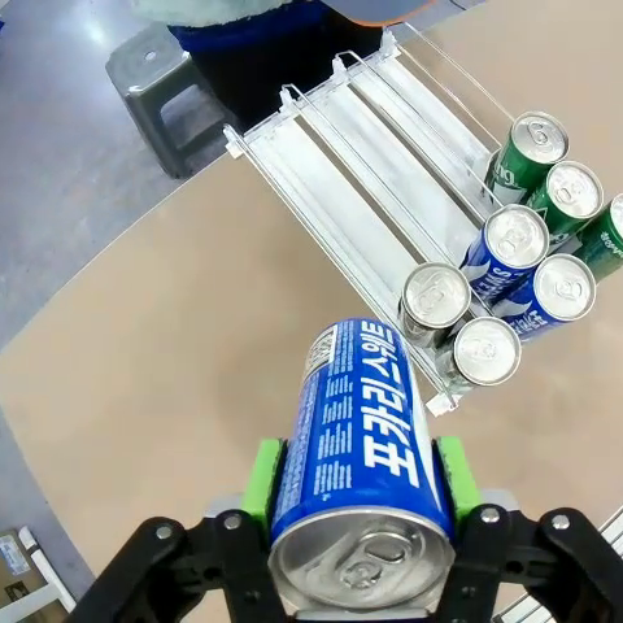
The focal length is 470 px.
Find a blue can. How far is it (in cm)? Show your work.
Position in the image: (512, 243)
Edges: (481, 229), (526, 274)
Size in the image = √((526 - 481)² + (274 - 229)²) = 64 px
Real size ≈ 4.8 cm
Depth = focal length × real size / size in the image = 470 × 4.8 / 64 = 35.2 cm
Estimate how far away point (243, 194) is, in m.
0.500
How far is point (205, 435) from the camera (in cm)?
45.7
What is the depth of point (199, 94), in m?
1.504
